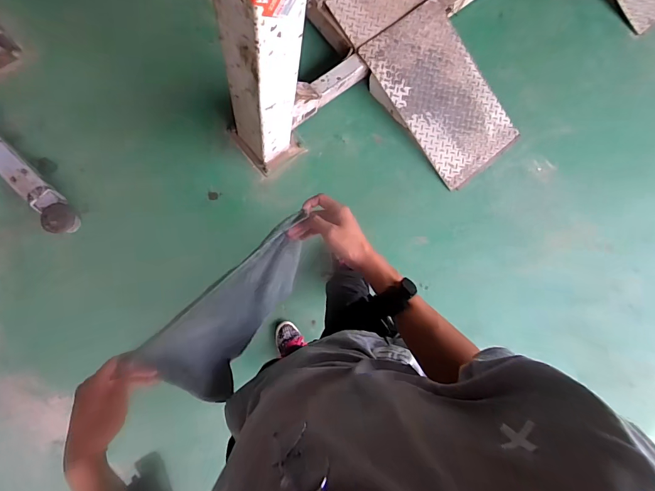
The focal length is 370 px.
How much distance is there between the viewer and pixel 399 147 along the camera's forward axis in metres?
1.799

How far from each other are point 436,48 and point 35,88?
6.140 feet

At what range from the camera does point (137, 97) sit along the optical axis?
1649 mm

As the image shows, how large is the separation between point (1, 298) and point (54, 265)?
0.217 m

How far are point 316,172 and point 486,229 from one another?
2.814 ft

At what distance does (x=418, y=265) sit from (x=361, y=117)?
79.3 centimetres

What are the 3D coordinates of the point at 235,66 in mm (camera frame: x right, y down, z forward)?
(-284, -555, 1132)

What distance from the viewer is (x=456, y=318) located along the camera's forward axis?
1.853 meters

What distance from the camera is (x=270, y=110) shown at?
50.43 inches

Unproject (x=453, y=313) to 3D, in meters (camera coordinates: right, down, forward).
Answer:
(0.606, 0.327, 1.851)

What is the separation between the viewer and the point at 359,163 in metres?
1.845

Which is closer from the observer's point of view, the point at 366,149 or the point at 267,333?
the point at 267,333

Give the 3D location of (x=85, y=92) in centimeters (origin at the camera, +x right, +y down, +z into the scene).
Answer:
(-110.2, -69.7, 163.0)

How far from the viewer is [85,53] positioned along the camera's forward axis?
163.3cm

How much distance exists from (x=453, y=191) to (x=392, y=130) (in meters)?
0.410

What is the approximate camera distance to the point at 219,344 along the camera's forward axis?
0.736 metres

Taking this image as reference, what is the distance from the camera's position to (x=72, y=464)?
16.23 inches

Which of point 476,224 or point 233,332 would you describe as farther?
point 476,224

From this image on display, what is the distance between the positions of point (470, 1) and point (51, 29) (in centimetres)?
207.6

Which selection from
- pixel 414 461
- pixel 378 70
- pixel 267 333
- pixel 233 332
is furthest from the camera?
pixel 378 70

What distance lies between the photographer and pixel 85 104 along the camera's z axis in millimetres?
1640

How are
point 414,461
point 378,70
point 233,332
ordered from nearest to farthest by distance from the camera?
point 414,461, point 233,332, point 378,70
